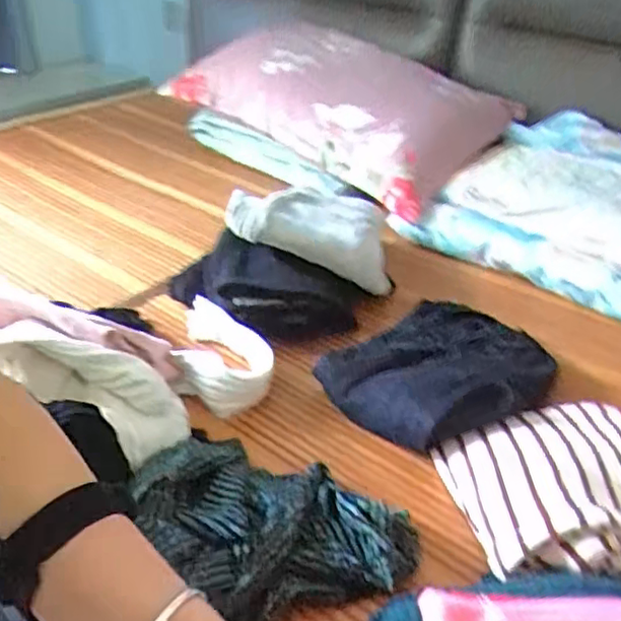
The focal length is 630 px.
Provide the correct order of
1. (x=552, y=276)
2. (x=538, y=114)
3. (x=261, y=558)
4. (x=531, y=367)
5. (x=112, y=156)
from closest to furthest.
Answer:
(x=261, y=558) → (x=531, y=367) → (x=552, y=276) → (x=538, y=114) → (x=112, y=156)

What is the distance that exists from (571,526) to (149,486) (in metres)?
0.381

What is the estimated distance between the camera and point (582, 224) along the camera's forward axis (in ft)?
3.653

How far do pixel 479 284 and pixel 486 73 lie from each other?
0.464m

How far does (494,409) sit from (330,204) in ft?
1.575

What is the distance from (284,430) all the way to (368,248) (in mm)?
346

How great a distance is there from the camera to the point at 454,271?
3.615 ft

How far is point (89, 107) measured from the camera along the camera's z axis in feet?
5.365

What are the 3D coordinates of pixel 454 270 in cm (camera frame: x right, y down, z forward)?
(25.0, -7.0, 110.3)

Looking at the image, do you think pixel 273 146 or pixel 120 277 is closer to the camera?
pixel 120 277

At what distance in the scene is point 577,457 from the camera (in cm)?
65.0

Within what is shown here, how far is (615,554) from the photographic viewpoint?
1.832 ft

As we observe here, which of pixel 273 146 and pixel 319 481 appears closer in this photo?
pixel 319 481

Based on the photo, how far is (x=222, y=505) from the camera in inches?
24.21

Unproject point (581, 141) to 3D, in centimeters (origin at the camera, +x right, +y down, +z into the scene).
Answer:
(53.0, -33.0, 123.4)

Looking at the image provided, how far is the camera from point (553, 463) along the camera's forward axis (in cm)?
65.0

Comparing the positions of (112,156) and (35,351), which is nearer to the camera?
(35,351)

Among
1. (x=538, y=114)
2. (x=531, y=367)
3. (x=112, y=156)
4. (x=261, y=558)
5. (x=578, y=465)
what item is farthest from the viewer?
(x=112, y=156)

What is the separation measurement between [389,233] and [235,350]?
16.28 inches

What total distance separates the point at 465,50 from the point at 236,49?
0.555 m

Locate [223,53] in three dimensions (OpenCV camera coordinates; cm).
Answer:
(-20.0, -59.3, 145.7)

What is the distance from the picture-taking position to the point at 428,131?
43.49 inches

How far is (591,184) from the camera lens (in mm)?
1155
